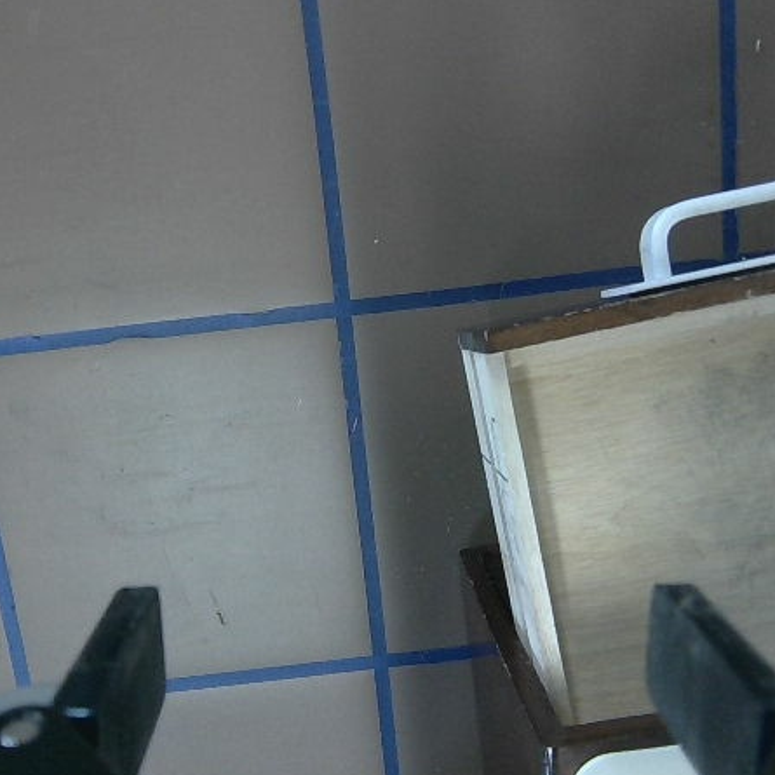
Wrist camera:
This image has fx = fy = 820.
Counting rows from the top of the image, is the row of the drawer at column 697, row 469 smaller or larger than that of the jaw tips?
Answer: smaller
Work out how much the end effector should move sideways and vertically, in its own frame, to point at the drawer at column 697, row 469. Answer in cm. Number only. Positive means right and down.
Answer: [15.3, 4.6]
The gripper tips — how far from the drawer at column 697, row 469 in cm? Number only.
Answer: 28.4
